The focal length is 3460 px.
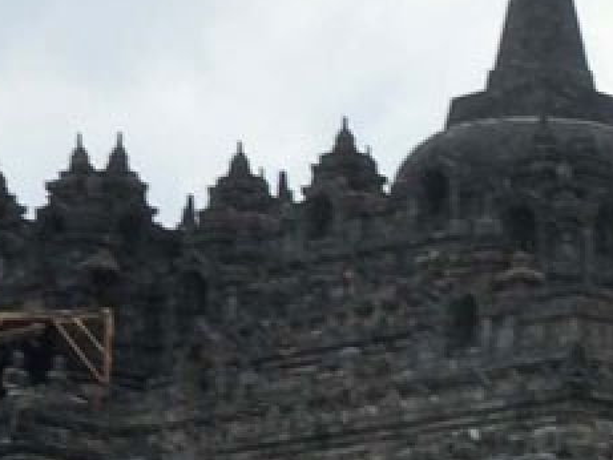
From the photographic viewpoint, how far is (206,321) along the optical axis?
6714 centimetres

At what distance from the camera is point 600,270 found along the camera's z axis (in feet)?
202

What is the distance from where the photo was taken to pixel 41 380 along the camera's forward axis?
223 feet

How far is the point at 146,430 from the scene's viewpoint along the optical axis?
212ft

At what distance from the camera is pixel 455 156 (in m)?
66.4

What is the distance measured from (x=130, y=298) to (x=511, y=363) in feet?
40.7

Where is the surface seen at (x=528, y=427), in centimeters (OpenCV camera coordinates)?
(375, 334, 5835)

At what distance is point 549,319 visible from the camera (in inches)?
2334

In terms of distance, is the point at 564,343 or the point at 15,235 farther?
the point at 15,235

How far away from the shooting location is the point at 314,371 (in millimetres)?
64198

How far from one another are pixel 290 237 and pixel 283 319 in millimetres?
2090

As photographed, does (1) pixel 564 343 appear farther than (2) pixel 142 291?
No

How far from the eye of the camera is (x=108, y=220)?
70.1 metres

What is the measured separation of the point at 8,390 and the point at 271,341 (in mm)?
4997

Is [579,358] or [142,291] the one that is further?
[142,291]

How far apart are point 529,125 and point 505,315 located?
8043mm

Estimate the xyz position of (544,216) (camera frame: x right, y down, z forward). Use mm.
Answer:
(4247, -250, 61707)

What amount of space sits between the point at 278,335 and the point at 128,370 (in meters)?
4.42

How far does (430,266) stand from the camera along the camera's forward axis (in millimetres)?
63376

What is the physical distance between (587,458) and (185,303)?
1435 centimetres

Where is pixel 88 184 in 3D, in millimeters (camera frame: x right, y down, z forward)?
(-4419, -930, 70625)
